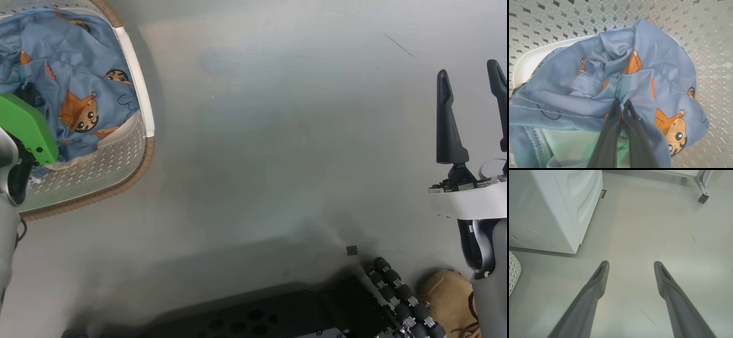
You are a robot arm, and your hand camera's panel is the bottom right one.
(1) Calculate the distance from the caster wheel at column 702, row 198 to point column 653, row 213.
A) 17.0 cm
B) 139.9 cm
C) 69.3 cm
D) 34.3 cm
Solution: D)
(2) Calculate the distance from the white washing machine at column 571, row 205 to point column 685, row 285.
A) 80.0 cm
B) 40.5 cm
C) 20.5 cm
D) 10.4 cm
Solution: B)
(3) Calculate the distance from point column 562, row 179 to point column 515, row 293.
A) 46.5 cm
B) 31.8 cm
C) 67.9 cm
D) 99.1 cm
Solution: B)
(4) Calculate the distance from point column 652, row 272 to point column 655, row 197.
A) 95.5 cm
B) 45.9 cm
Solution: B)
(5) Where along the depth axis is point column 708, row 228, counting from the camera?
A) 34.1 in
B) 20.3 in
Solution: B)
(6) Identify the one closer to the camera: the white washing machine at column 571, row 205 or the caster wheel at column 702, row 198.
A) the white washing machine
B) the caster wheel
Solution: A)
